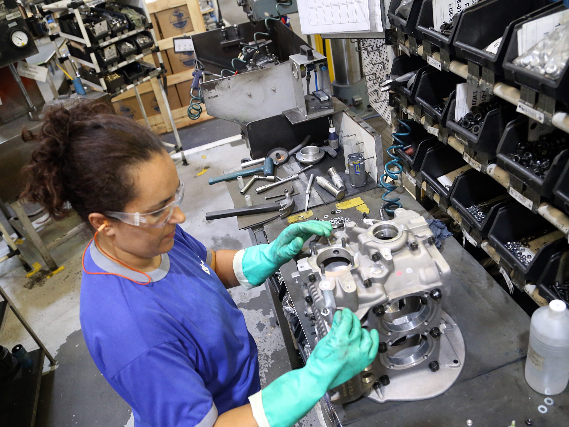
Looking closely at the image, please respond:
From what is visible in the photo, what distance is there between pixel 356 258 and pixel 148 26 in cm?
314

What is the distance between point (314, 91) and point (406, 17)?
76cm

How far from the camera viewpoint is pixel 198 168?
4.05m

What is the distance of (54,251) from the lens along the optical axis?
337 cm

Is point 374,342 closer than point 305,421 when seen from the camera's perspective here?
Yes

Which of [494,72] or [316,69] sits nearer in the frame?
[494,72]

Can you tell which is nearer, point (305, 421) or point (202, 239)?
point (305, 421)

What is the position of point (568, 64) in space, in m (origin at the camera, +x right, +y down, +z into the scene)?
(0.61, -0.32, 0.93)

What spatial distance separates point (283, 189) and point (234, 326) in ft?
3.12

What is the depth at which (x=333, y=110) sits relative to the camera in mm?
2253

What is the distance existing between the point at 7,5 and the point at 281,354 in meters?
2.82

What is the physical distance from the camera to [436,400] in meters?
1.15

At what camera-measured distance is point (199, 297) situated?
1.17 m

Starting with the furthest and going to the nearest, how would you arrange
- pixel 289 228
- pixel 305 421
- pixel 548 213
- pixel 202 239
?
pixel 202 239 → pixel 305 421 → pixel 289 228 → pixel 548 213

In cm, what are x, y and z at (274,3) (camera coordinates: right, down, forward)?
(-7, -133, 274)

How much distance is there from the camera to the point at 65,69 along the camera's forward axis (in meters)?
3.90

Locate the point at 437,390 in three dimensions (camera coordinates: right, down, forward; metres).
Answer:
(0.41, 0.48, 1.16)

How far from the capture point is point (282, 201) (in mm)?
2016

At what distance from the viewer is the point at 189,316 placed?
3.64ft

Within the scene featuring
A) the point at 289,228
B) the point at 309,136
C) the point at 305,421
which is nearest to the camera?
the point at 289,228

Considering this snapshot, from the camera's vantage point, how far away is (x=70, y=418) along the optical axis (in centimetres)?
220

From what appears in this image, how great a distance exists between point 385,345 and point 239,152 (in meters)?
3.24

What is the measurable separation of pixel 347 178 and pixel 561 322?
1.20 metres
